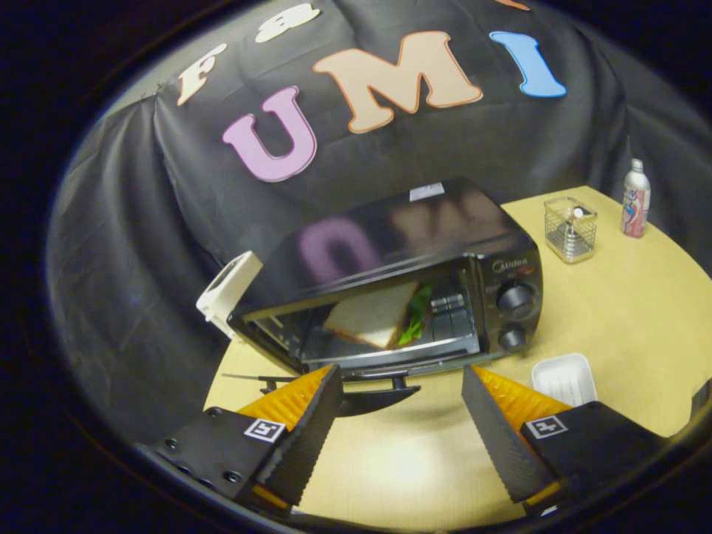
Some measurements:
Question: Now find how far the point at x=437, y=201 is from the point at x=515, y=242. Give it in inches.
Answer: About 5.4 in

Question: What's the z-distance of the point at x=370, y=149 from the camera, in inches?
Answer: About 22.2 in

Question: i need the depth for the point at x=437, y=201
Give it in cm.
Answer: About 26.7 cm

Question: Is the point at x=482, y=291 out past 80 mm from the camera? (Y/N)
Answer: Y

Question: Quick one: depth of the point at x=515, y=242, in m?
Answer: About 0.149 m

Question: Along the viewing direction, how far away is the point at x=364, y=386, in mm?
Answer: About 300 mm

